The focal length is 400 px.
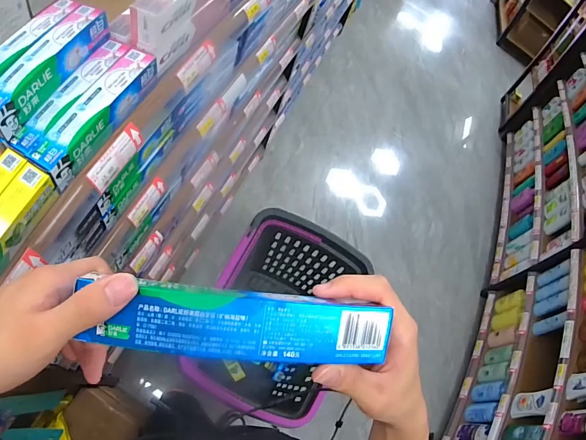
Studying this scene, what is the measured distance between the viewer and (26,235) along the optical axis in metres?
0.345

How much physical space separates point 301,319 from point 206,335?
0.058m

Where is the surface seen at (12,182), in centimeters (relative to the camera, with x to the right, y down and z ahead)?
(-27.9, -3.9, 32.2)

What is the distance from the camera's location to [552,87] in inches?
81.14

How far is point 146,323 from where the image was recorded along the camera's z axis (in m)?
0.207

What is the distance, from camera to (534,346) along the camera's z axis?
4.796 feet

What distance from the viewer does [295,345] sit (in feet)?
0.761

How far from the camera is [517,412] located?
49.14 inches

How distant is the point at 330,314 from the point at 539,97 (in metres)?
2.744

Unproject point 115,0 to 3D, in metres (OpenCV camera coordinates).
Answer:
(-0.301, -0.400, 0.578)

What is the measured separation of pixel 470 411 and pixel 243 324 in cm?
179.6

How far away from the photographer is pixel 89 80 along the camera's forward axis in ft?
1.302

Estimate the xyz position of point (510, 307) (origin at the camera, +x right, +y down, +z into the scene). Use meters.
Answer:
(1.066, 0.406, 1.663)

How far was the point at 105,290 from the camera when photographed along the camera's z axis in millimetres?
191

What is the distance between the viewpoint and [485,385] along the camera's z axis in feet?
5.080

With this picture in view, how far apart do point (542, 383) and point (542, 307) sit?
39.6 cm
